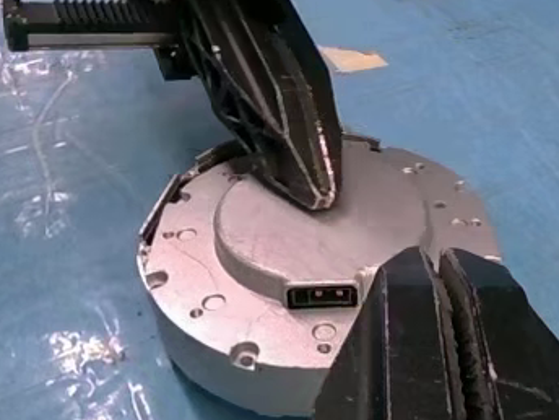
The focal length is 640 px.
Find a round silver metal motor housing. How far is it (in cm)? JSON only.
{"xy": [257, 282], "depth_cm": 15.6}
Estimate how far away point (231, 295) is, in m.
0.156
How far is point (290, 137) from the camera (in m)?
0.165
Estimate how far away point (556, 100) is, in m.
0.301
